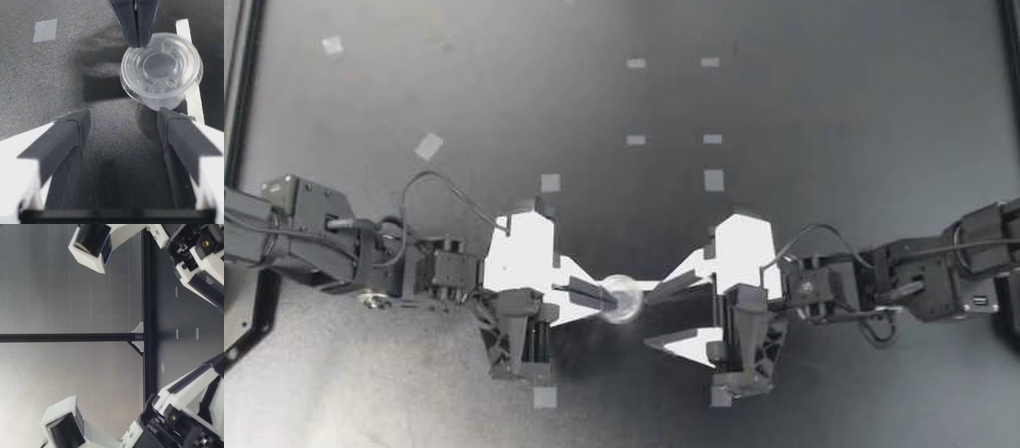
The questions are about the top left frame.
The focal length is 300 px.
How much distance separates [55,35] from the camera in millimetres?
234

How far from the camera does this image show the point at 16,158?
72 mm

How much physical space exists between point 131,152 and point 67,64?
0.084 m

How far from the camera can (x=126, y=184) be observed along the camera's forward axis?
17.1 centimetres

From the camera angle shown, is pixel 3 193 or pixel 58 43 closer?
pixel 3 193

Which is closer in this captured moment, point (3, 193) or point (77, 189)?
point (3, 193)

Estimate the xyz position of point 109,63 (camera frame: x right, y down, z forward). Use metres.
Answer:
(-0.001, -0.035, 0.212)

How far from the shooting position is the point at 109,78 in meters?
0.206

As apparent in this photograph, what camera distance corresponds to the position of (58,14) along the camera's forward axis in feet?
0.798

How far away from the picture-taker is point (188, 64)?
0.172 metres

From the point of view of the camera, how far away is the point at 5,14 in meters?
0.256

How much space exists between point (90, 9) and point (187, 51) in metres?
0.100

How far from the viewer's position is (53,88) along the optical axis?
21.1 cm

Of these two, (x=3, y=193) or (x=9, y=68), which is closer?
(x=3, y=193)

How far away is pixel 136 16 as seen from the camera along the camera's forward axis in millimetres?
161

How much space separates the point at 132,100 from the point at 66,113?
0.045m

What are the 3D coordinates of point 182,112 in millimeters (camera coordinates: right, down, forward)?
(44, 0, 184)

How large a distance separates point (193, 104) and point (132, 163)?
0.053 m

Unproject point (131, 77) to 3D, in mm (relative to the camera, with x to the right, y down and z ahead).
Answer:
(11, -20, 176)

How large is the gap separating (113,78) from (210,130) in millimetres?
122

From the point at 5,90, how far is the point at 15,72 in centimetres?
1.6
